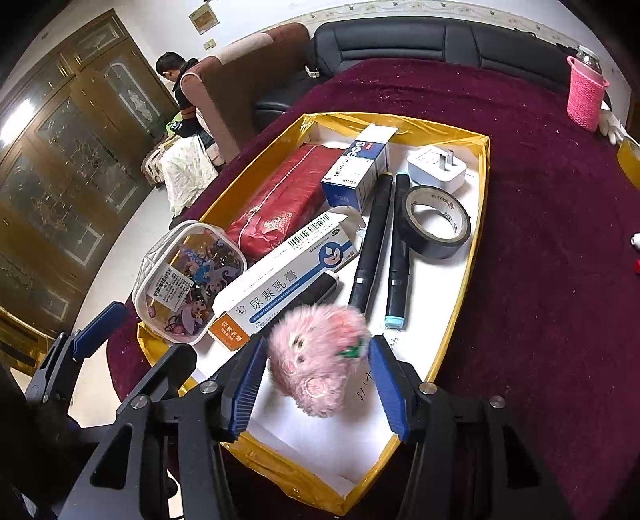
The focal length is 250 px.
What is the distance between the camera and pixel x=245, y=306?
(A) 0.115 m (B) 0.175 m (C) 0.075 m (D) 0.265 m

B

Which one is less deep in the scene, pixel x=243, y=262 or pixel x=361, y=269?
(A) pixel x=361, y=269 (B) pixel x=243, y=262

A

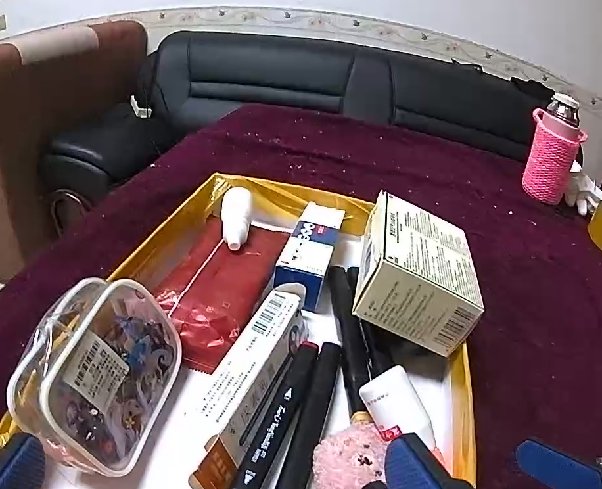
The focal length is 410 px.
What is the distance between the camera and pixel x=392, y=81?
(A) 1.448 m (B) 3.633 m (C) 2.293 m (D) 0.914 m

A

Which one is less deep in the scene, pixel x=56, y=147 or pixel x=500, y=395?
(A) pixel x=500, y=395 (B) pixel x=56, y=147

A

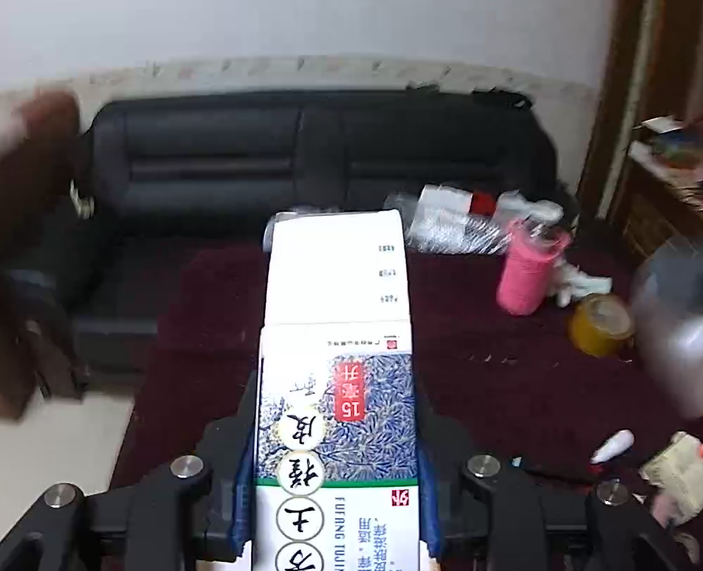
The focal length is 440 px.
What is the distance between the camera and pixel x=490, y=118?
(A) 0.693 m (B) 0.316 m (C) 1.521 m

C

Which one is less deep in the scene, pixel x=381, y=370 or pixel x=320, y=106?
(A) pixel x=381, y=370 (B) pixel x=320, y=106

A

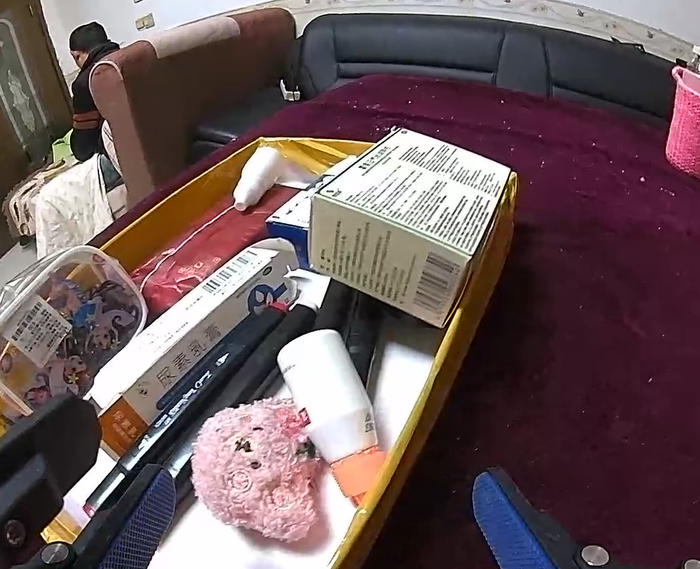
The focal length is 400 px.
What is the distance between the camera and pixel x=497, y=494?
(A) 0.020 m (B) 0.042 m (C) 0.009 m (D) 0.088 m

D

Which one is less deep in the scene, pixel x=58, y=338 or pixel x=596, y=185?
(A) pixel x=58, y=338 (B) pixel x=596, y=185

A

